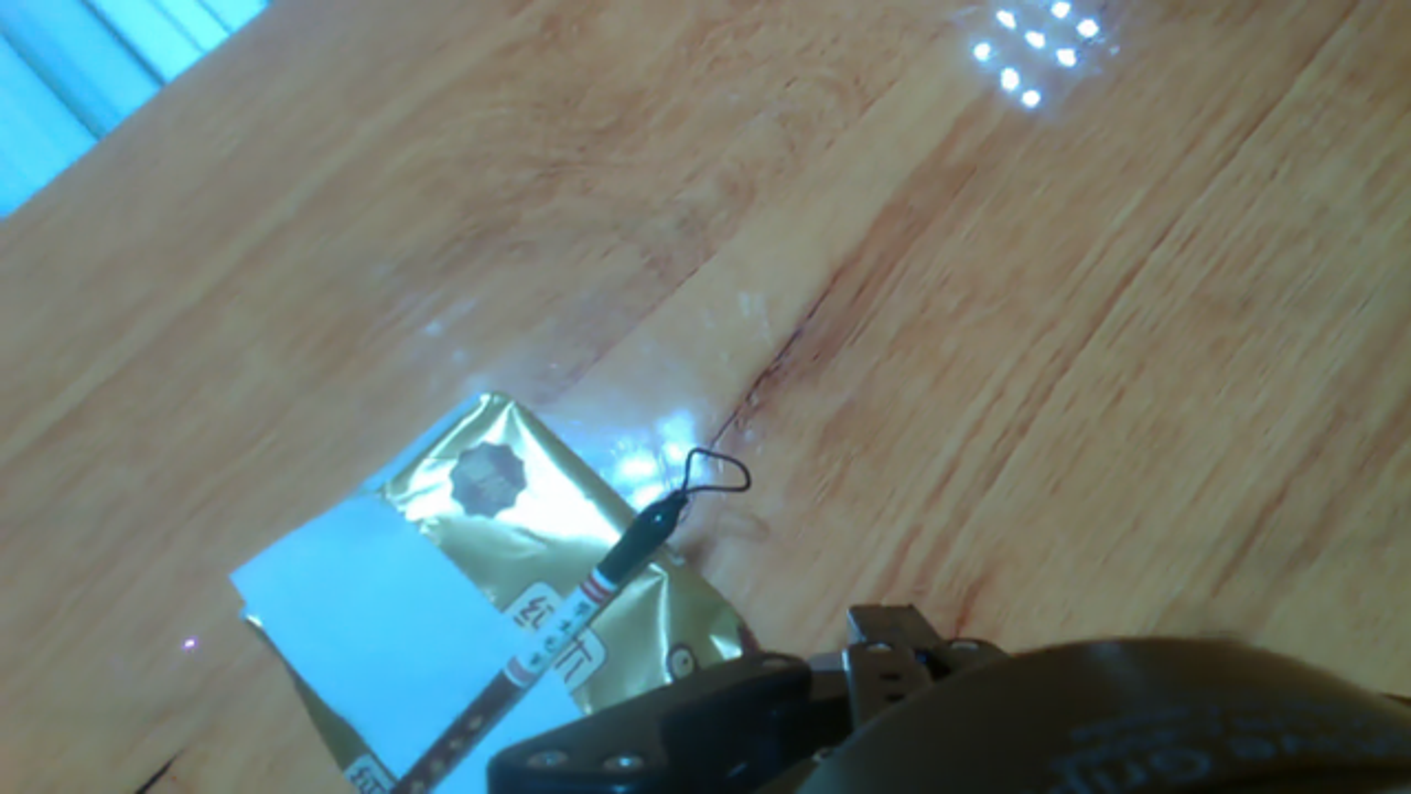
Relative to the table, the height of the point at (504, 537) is 2.1 inches.
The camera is 12.2 inches above the table.
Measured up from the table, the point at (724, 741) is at 7.0 inches.
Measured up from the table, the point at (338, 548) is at 2.1 inches.
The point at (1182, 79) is 0.0 inches above the table.
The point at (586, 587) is 2.4 inches above the table.
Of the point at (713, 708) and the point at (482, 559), the point at (482, 559) is lower.
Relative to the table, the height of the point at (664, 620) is 2.1 inches.
